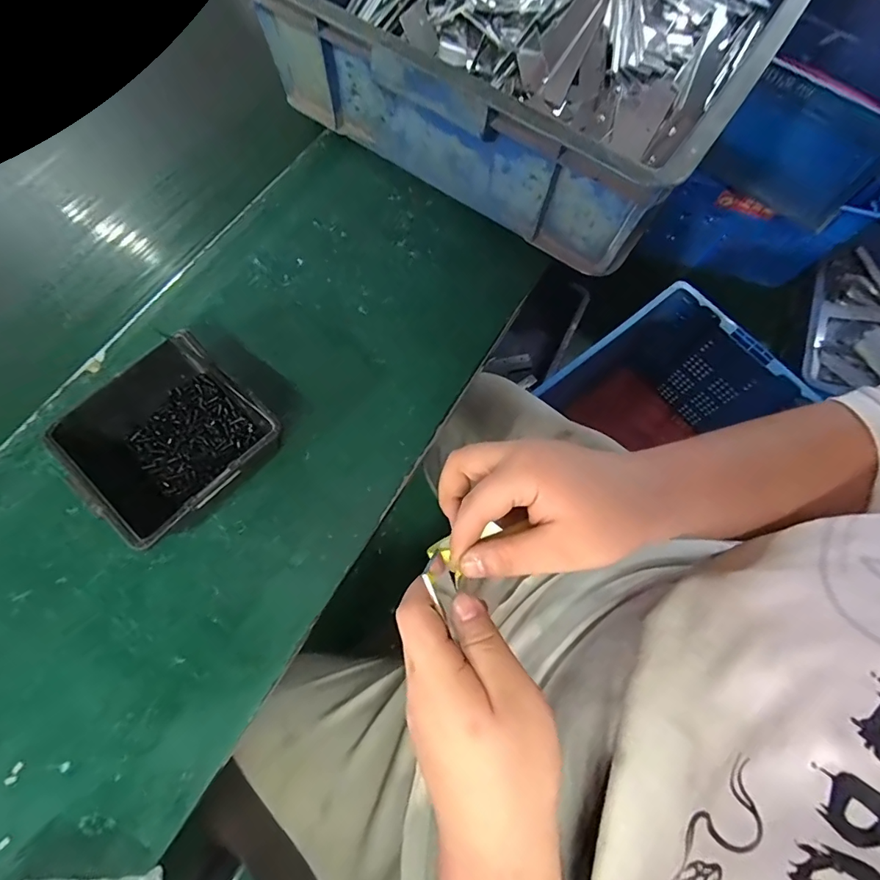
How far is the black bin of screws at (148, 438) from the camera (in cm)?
34.5
